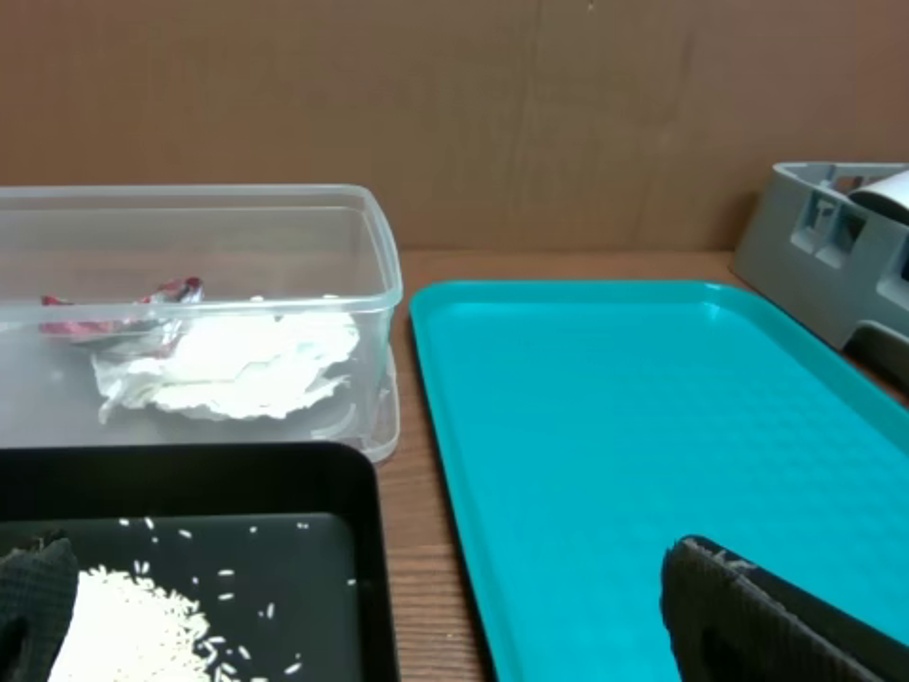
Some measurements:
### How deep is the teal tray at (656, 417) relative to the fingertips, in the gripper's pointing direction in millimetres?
Roughly 263 millimetres ahead of the tips.

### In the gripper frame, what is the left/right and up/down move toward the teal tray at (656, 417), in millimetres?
You'd move 182 millimetres right and 145 millimetres down.

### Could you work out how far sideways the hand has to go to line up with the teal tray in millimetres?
Probably 182 millimetres right.

